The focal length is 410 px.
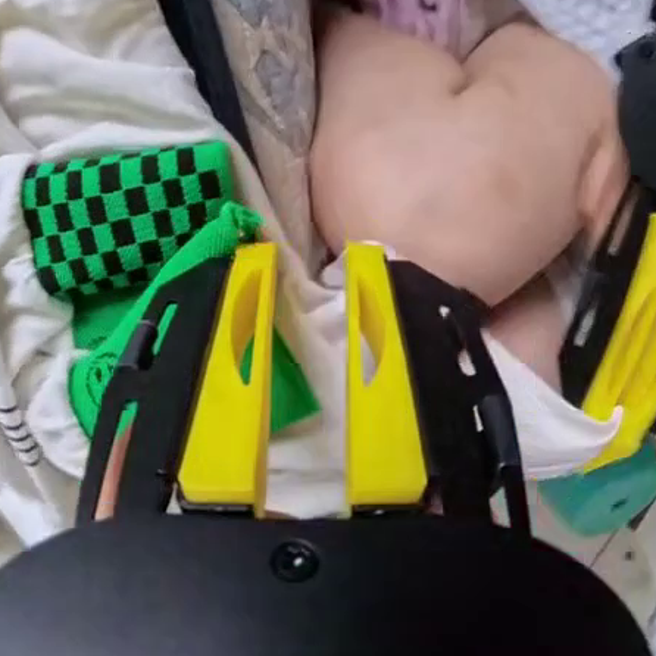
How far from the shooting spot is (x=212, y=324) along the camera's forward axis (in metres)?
0.092

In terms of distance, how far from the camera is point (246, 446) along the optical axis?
0.073m

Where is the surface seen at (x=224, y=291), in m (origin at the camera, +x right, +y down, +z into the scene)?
(-0.026, -0.009, 0.101)

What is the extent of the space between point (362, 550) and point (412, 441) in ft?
0.081

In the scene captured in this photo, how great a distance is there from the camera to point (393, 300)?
100mm

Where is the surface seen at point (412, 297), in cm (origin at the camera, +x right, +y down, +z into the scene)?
(2.1, -0.7, 10.1)

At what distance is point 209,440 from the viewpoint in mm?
73

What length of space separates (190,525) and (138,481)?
0.016m

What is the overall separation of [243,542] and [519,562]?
0.039m

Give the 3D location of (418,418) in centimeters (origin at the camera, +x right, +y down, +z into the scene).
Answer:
(1.7, 1.7, 7.8)

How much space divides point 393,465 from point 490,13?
0.491 meters

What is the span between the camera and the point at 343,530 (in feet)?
0.187

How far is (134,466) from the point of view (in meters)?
0.067

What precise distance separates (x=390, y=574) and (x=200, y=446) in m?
0.039

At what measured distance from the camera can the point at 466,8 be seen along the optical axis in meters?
0.345

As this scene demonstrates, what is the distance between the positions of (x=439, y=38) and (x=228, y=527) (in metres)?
0.484

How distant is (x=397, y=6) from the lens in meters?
0.375

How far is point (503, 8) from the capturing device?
34.0cm
